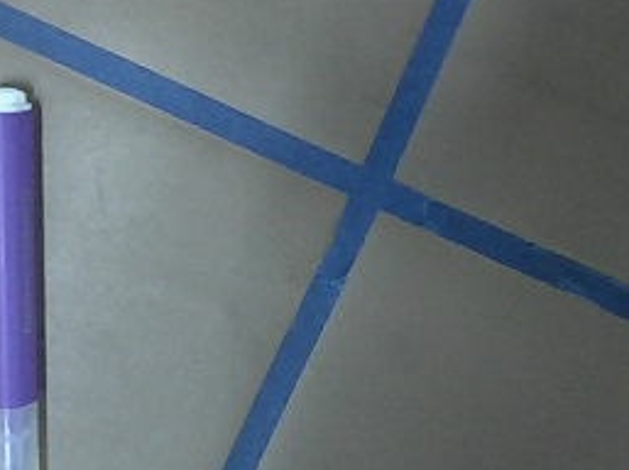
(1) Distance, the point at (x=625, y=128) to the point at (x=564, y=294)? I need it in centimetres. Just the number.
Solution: 5.5
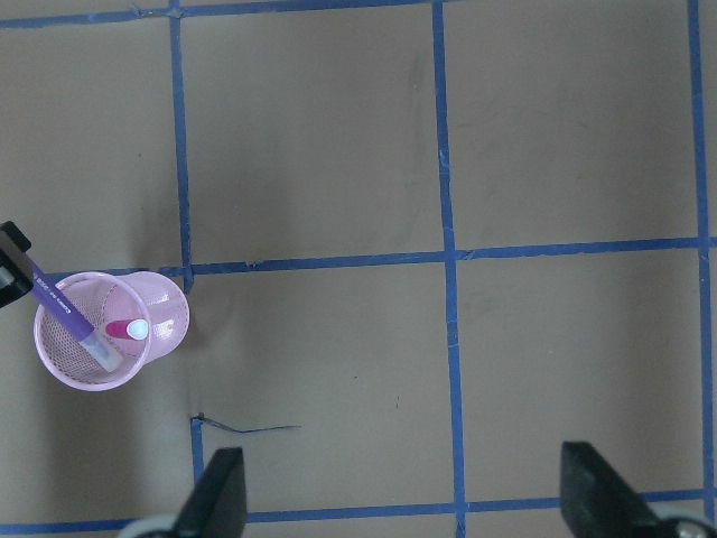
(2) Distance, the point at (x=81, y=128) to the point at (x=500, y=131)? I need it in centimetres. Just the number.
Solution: 39.1
